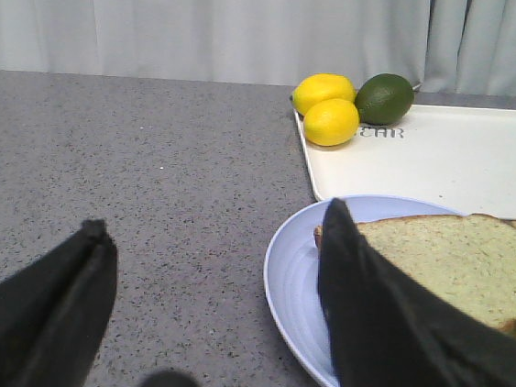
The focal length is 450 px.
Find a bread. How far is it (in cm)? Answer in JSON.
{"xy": [463, 259], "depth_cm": 30.8}
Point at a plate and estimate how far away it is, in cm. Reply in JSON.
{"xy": [290, 268], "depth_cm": 36.0}
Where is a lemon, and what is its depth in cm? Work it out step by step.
Position in the image: (331, 123)
Opposite edges: (303, 121), (358, 121)
Size in the image = 358 - 303 = 55 px
True size: about 6.5 cm
Distance = focal length * true size / size in the image = 450 * 6.5 / 55 = 53.2 cm
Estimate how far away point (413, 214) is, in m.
0.41
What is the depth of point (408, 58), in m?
0.71
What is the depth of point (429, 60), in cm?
71.2
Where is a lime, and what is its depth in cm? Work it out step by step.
Position in the image: (384, 98)
Opposite edges: (376, 75), (392, 123)
Size in the image = sqrt((392 - 376)^2 + (123 - 75)^2) = 51 px
True size: about 6.6 cm
Distance = focal length * true size / size in the image = 450 * 6.6 / 51 = 58.2 cm
